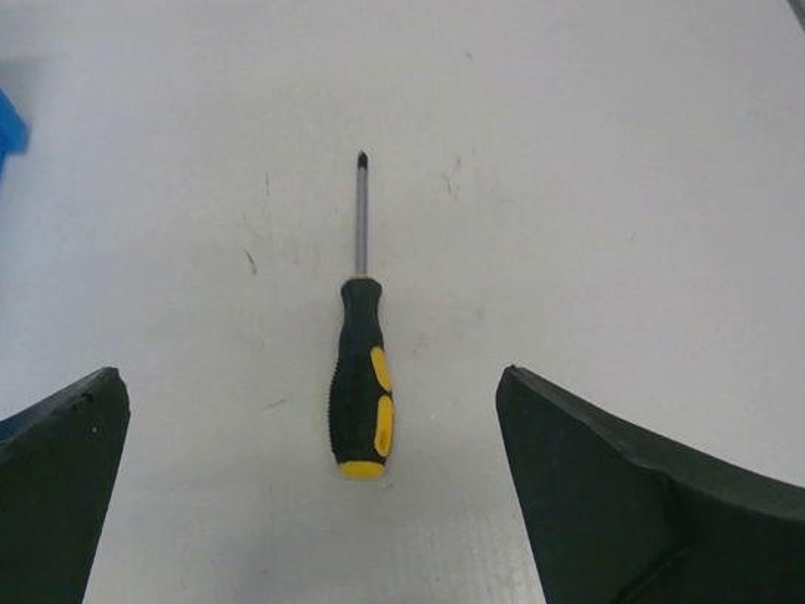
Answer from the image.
am I lined up on the screwdriver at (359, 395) to within 2 inches
A. Yes
B. No
B
would 5 inches of forward travel leave the gripper short of the screwdriver
A. Yes
B. No
B
